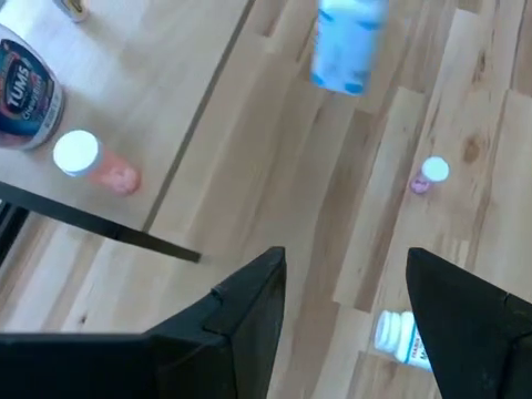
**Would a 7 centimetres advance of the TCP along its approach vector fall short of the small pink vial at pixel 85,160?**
Yes.

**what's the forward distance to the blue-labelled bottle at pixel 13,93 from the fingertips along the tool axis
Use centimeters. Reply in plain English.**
Ignoring sideways offset, the blue-labelled bottle at pixel 13,93 is ahead of the fingertips along the gripper's axis by 14.3 centimetres.

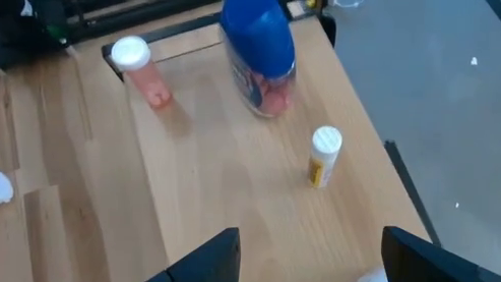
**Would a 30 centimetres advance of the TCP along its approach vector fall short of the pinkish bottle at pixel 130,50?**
No.

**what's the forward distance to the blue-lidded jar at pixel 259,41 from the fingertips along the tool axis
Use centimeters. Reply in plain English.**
Ignoring sideways offset, the blue-lidded jar at pixel 259,41 is ahead of the fingertips along the gripper's axis by 13.2 centimetres.

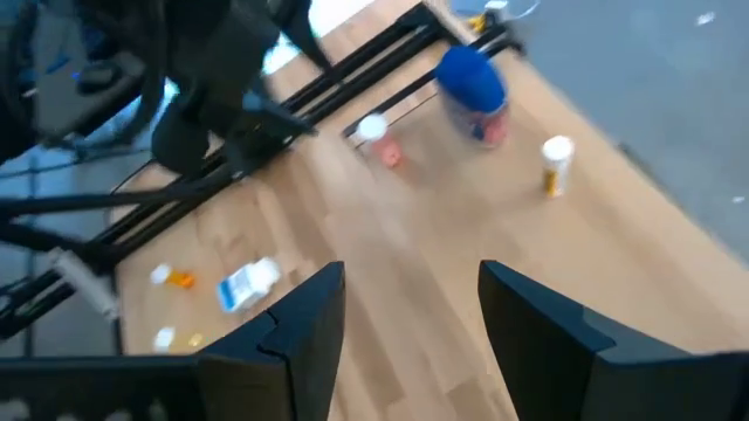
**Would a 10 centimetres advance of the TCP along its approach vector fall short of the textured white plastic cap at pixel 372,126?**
Yes.

